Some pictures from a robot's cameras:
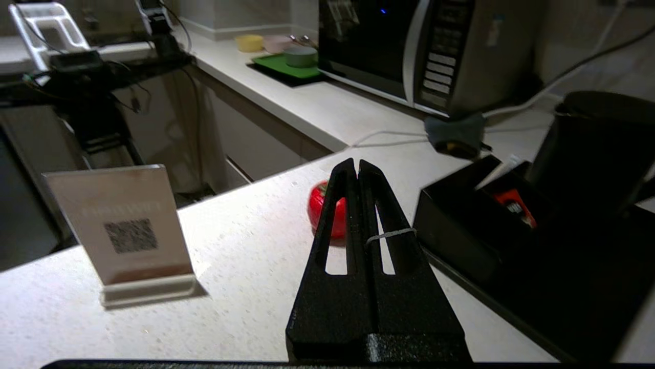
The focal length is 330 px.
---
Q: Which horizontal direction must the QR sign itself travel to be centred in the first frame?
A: right
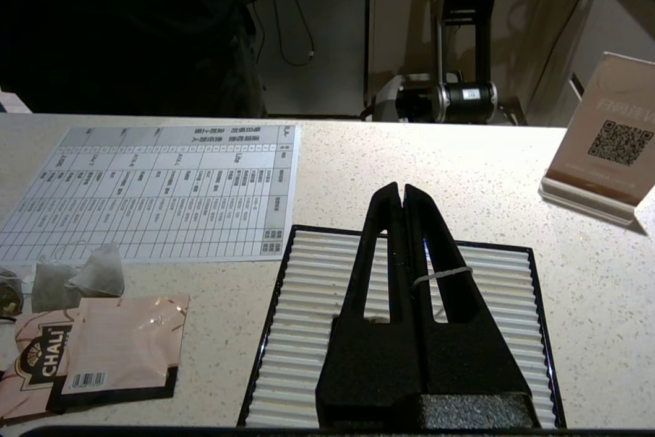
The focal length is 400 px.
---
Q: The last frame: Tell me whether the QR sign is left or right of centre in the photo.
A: right
